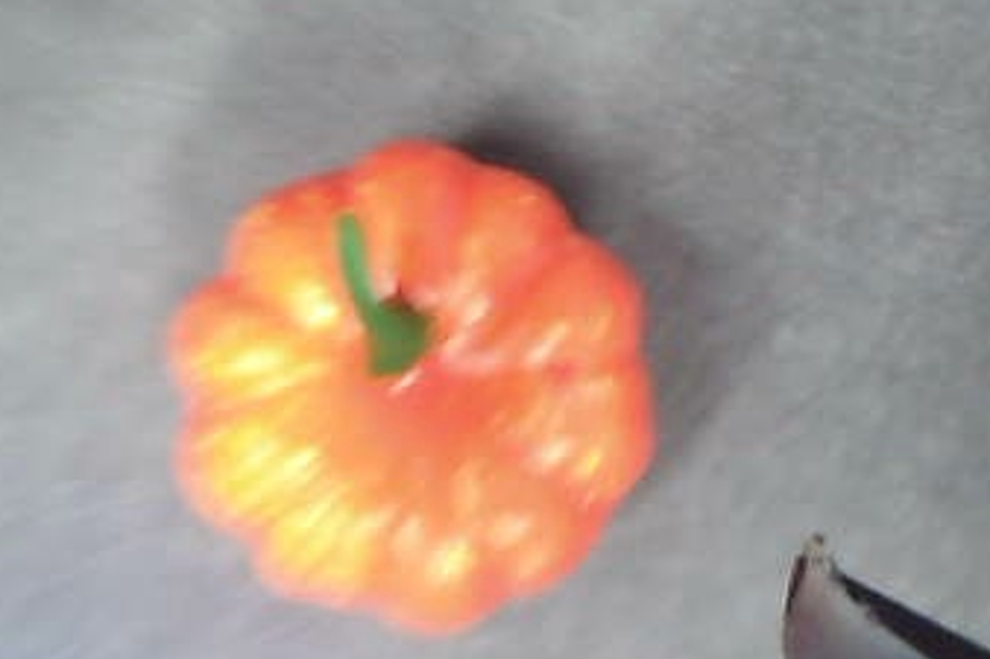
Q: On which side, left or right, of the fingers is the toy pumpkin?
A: Right.
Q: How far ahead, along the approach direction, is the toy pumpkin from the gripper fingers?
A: Around 8.4 centimeters.
